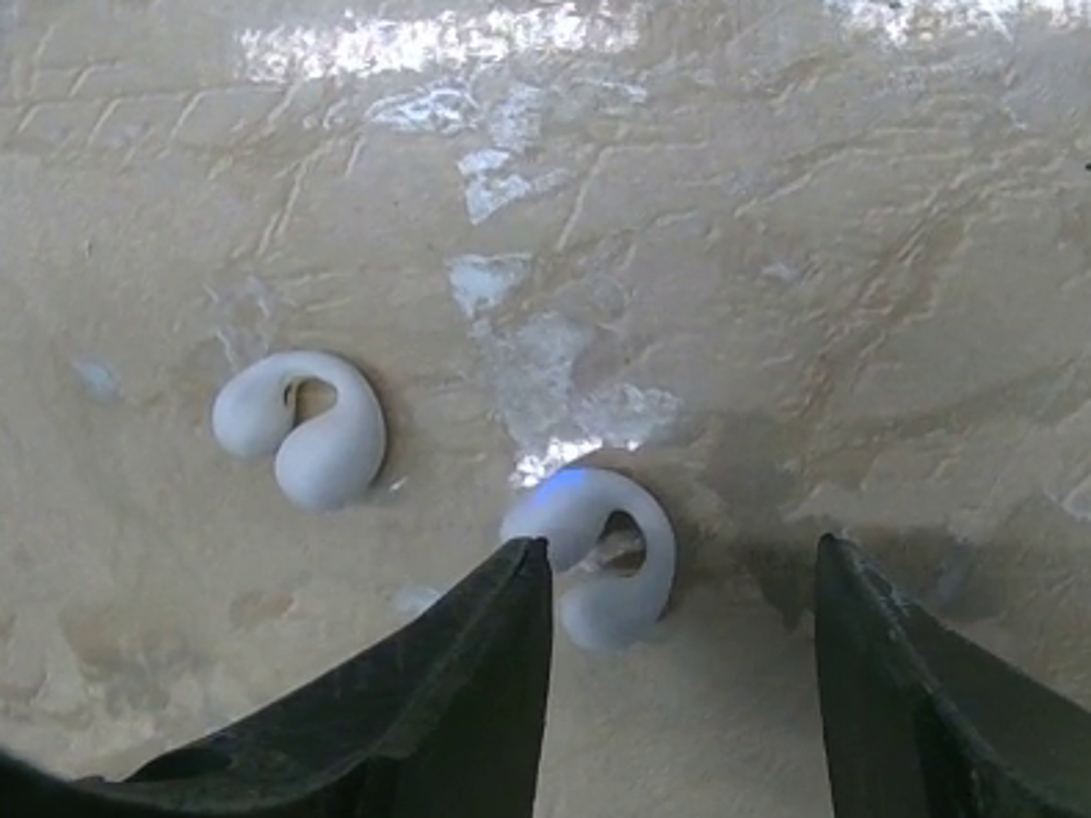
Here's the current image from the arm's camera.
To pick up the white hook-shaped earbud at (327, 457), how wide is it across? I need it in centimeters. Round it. 3 cm
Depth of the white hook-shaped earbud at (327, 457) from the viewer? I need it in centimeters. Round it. 16 cm
